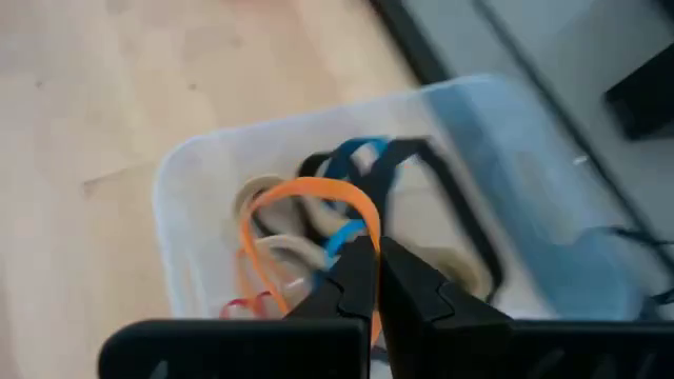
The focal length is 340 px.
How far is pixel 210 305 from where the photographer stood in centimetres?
20.1

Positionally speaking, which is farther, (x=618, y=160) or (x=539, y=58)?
(x=539, y=58)

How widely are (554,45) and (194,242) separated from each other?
1.598m

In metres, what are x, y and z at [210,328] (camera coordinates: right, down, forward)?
(-0.013, 0.014, 0.034)

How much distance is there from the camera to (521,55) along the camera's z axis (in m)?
1.296

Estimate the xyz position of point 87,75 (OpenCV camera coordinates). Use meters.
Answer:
(-0.179, -0.083, 0.240)

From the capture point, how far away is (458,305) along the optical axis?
6.2cm

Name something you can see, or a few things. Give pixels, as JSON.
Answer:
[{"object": "orange rubber band", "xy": [308, 186]}]

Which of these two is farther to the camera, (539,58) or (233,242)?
(539,58)

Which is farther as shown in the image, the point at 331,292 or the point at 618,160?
the point at 618,160

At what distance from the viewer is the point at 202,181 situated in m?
0.226

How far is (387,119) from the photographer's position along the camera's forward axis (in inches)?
10.46

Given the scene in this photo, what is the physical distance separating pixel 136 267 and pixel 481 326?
0.215 meters

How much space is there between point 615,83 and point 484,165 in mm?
1502

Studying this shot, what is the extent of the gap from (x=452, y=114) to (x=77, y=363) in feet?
0.872

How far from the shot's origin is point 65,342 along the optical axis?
0.605 feet

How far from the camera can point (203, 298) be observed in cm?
20.2

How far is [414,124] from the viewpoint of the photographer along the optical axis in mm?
267
